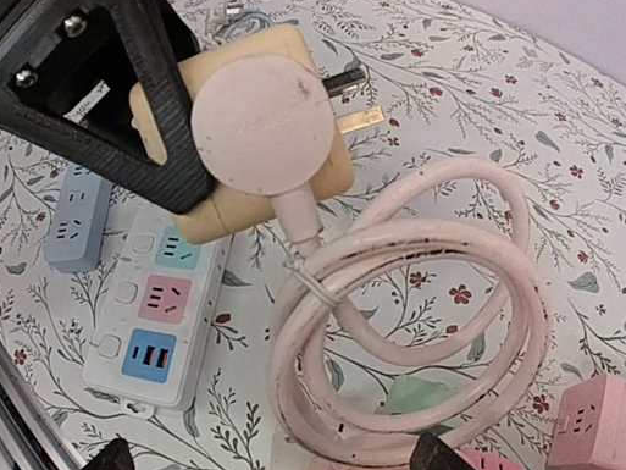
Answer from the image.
### The pink cube plug at (604, 425) is the target. Which way does the pale pink round socket at (262, 119) have to move in the image to reach it, right or left? Return JSON.
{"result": "right"}

### Taking the pink cube plug at (604, 425) as the reference, is the pale pink round socket at (262, 119) closer or farther from the camera's point of view? Return JSON.
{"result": "closer"}

### Which vertical direction in the frame gets the pink cube plug at (604, 425) over to the pale pink round socket at (262, 119)? Return JSON.
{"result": "up"}

